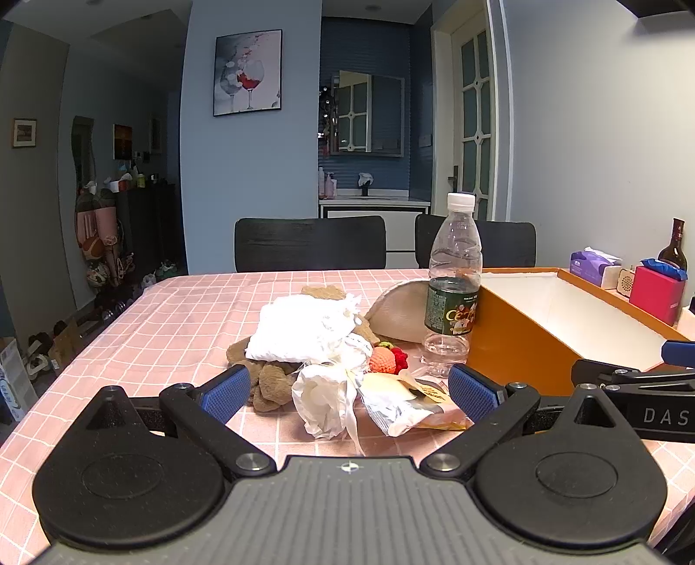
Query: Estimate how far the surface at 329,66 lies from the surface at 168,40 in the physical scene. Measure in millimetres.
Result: 1660
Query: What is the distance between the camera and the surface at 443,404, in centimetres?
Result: 29.2
